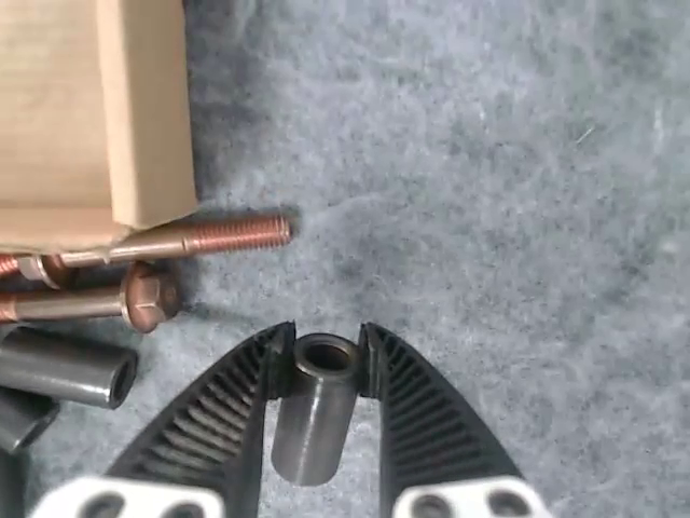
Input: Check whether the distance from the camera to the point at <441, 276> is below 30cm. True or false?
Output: true
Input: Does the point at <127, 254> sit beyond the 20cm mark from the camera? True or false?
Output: false
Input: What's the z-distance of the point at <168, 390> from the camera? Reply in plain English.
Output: Looks like 16cm.
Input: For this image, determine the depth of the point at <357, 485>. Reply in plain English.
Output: 16cm, roughly.
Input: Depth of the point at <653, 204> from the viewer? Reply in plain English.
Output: The point at <653, 204> sits about 14cm away.
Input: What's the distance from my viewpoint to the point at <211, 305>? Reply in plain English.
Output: About 15cm from the camera.
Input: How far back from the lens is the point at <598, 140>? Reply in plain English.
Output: Somewhere near 14cm.
